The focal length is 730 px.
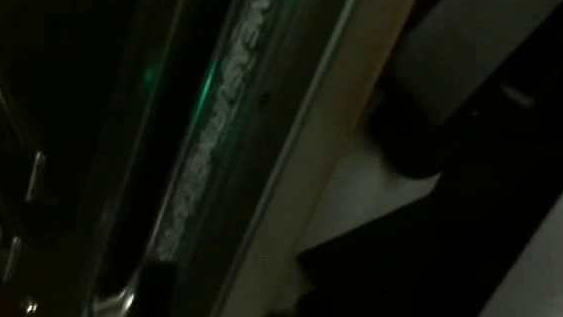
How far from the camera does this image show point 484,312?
10.11 inches

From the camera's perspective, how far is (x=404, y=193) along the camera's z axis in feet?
0.931

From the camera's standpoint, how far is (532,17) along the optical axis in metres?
0.254

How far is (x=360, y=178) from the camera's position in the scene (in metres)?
0.269

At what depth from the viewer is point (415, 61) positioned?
0.228 meters

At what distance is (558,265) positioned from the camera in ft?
0.775

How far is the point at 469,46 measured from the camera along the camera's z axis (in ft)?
0.796
